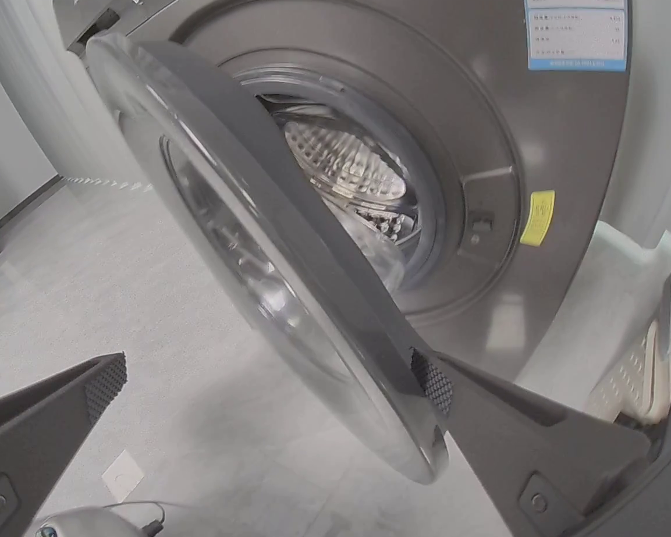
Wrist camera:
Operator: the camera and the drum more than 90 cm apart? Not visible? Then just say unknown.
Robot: no
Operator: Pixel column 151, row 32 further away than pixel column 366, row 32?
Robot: yes
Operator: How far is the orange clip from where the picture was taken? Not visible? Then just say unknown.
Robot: unknown
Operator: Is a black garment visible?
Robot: no
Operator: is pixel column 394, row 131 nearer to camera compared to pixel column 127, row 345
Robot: yes
